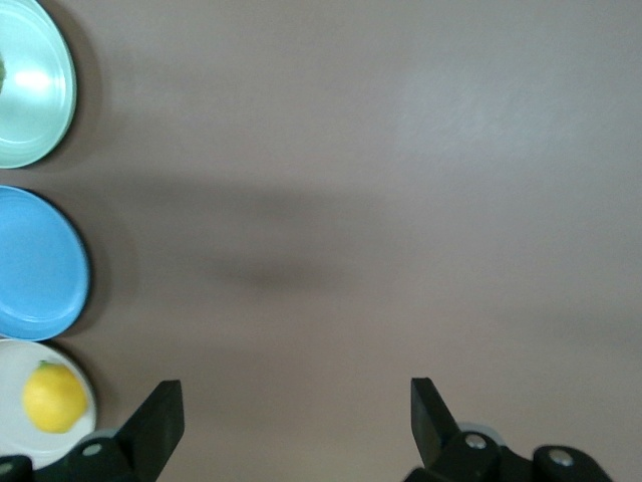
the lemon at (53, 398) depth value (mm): 468
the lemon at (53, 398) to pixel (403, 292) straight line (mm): 440
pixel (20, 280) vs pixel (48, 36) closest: pixel (48, 36)
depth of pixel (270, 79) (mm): 402
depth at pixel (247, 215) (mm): 438
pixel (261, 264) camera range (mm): 448
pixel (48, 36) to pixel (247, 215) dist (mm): 285
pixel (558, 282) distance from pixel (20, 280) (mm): 641
